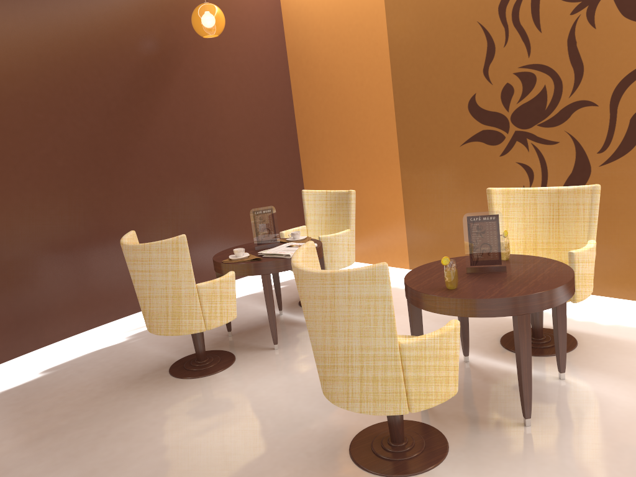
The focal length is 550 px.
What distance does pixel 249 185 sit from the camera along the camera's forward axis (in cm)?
599

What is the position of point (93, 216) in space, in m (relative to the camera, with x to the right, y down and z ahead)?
(-1.96, -0.19, 4.81)

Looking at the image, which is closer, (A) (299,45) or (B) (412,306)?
(B) (412,306)

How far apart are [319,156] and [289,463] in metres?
4.05

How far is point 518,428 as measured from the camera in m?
2.70

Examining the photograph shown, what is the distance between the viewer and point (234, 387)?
355cm

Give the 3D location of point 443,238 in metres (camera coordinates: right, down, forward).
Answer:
(1.16, 0.00, 5.09)

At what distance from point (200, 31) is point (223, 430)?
3.46m

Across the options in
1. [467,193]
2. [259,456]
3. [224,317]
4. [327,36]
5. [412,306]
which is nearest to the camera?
[259,456]

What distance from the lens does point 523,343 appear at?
8.55 ft

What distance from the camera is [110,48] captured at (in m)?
4.87

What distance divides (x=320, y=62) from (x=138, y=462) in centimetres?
436

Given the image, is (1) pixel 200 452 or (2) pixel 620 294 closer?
(1) pixel 200 452

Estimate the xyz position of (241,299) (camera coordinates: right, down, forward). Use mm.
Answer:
(-770, 614, 5526)

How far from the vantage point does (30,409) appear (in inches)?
142

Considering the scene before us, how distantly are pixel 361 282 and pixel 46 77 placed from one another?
3.66m

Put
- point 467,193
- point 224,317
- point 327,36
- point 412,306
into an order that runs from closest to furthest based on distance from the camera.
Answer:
1. point 412,306
2. point 224,317
3. point 467,193
4. point 327,36

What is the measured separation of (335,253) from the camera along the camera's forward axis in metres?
4.76

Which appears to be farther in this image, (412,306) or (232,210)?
(232,210)

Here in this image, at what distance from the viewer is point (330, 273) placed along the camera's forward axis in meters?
2.17

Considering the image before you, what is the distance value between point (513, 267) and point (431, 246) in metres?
2.17

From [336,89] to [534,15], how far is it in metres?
2.21

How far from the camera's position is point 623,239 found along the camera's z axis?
3.88 meters
